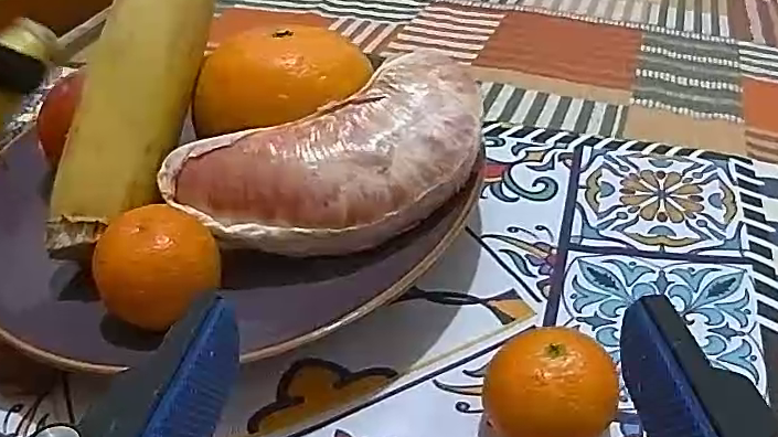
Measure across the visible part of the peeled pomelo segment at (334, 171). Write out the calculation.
Actual size ~ 4.5 cm
Opposite edges: (309, 113), (368, 249)
Size in pixels = sqrt((368 - 309)**2 + (249 - 113)**2) = 148 px
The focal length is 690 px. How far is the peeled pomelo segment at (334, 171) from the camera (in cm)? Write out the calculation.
Depth = focal length * actual size / size in pixels = 690 * 4.5 / 148 = 21.0 cm
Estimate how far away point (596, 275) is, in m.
0.219
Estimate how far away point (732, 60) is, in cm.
76.7
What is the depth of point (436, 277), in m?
0.221
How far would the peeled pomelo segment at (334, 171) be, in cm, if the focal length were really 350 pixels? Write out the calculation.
Depth = focal length * actual size / size in pixels = 350 * 4.5 / 148 = 10.6 cm
